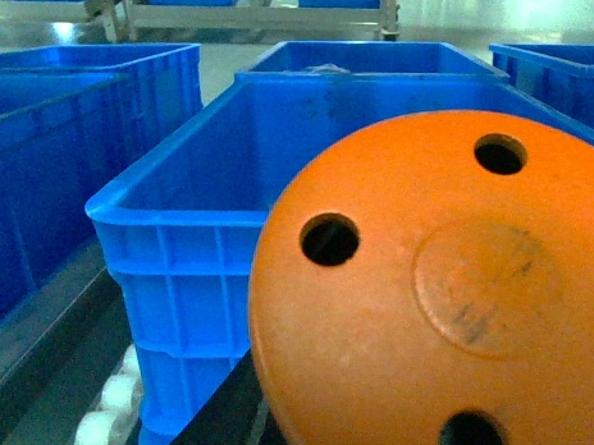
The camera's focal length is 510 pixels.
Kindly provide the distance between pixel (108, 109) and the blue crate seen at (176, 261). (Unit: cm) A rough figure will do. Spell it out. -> forty-four centimetres
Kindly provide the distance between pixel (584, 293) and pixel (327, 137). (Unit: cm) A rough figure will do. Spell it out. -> fifty-nine centimetres
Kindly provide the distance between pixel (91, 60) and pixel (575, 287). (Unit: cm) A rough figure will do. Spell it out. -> one hundred twenty centimetres
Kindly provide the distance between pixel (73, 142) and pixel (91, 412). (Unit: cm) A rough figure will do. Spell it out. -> thirty centimetres
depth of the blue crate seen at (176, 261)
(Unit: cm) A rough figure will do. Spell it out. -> twenty-five centimetres
